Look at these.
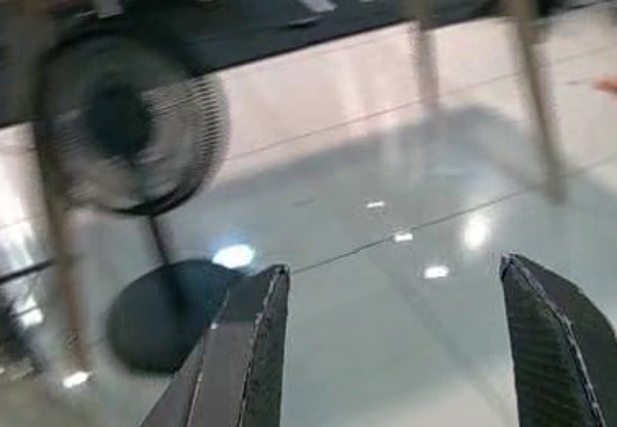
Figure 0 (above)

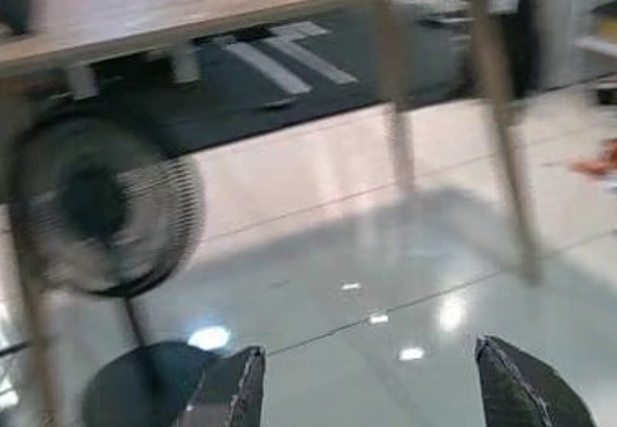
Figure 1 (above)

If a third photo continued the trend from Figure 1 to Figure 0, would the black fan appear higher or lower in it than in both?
Higher.
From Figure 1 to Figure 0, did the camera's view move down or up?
Down.
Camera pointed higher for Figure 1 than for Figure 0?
Yes.
